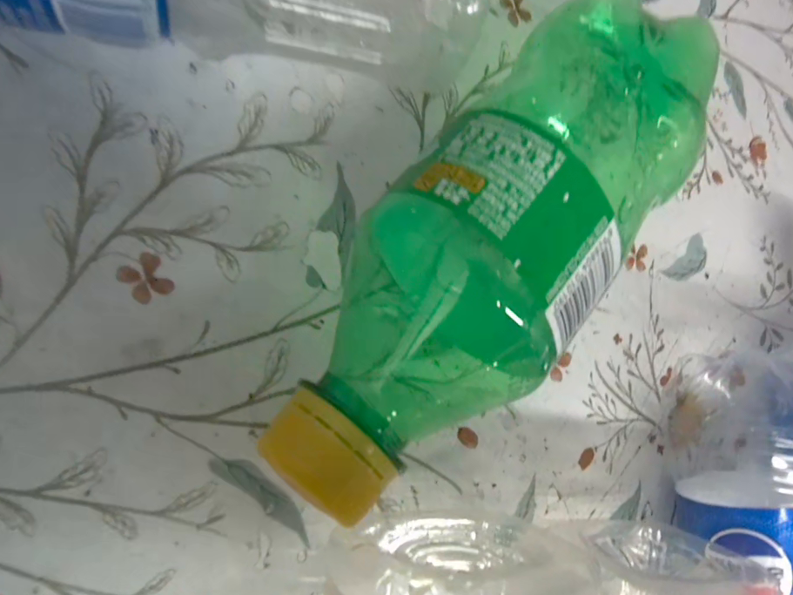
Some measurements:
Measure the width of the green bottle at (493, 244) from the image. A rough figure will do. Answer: 53 mm.
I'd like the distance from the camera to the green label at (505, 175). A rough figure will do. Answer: 131 mm.
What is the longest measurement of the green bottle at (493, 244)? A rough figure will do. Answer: 152 mm.
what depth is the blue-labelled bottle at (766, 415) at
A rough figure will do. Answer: 193 mm.
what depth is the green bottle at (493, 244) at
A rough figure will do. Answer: 127 mm.
